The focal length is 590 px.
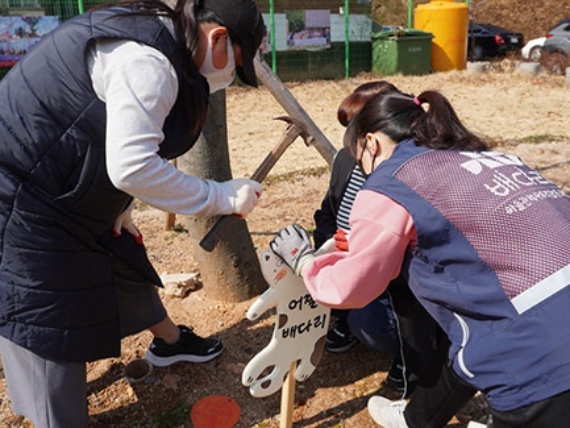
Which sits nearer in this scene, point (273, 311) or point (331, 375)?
point (331, 375)

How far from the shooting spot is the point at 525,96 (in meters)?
9.78

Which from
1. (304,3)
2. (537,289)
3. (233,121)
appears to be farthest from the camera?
(304,3)

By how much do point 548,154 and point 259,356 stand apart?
4712 mm

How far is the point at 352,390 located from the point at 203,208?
1.19 meters

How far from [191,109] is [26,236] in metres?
0.58

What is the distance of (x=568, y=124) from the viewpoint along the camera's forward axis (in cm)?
754

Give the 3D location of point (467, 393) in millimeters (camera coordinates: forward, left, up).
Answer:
(1834, -563, -552)

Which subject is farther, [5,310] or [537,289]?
[5,310]

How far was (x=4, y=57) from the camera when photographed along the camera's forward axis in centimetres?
955

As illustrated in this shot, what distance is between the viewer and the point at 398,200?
1.46m

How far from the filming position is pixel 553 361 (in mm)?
1344

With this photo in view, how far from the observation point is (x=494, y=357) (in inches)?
55.6

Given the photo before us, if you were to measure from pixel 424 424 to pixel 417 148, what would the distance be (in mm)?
950

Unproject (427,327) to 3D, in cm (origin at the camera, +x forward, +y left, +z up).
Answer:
(212, -51, -40)

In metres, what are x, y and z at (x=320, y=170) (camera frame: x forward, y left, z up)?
(5.48, -0.33, 0.40)

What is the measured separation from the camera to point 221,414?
2269 mm

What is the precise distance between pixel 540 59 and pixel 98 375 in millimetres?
12360

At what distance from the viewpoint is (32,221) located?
5.30 feet

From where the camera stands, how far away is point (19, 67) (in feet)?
5.30

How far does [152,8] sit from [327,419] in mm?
1580

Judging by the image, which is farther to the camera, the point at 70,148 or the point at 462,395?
the point at 462,395

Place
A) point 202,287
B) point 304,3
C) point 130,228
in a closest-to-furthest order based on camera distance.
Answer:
point 130,228, point 202,287, point 304,3
